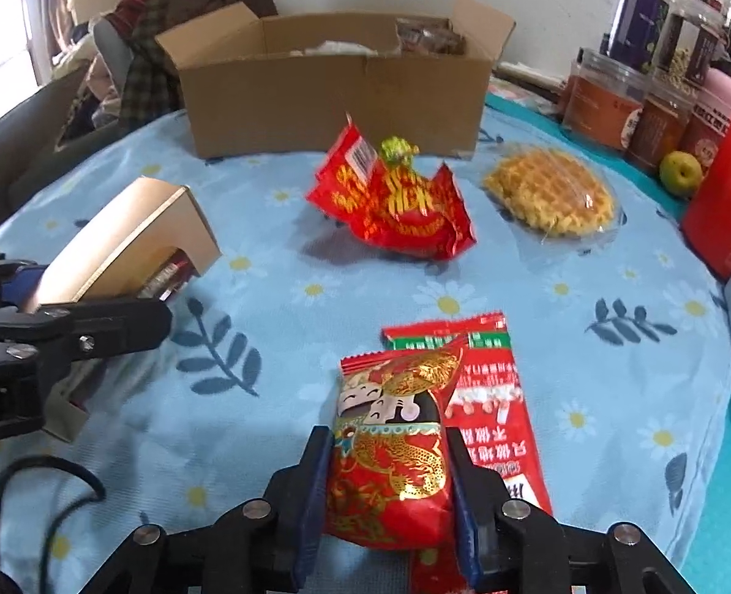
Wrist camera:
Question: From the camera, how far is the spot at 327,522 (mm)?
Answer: 89 millimetres

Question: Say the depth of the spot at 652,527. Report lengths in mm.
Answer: 98 millimetres

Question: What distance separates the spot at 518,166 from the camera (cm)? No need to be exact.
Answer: 23 centimetres

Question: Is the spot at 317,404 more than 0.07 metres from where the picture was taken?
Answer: yes

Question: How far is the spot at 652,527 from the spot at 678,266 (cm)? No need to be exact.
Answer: 21 centimetres

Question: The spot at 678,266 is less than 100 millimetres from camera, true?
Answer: no

